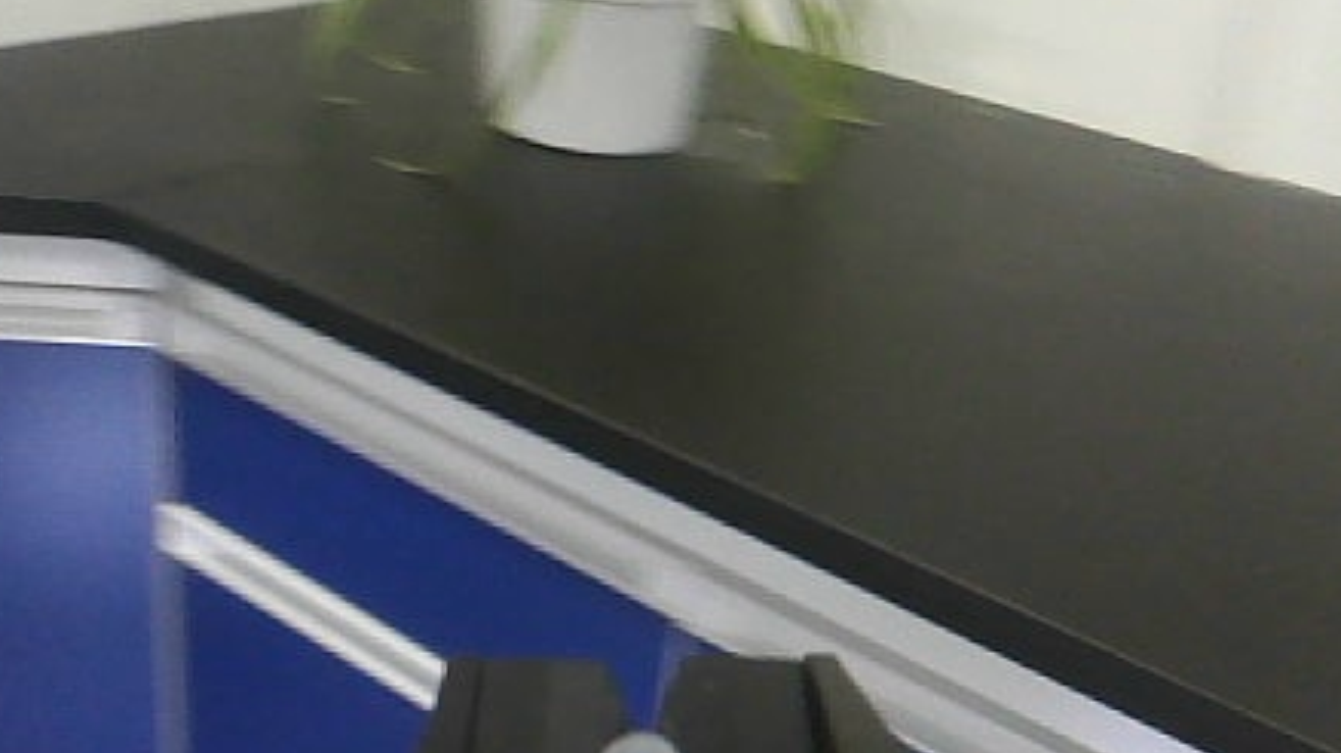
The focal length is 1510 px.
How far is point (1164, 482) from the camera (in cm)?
69.3
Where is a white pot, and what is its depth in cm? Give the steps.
Pixel: (589, 50)
Endpoints: (478, 42), (703, 70)
Span in the image = √((703 − 478)² + (70 − 42)²) = 227 px
Real span ≈ 15.8 cm
Distance = focal length × real span ÷ span in the image = 1510 × 15.8 ÷ 227 = 105.1 cm
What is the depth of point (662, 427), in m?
0.706
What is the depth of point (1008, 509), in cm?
66.0
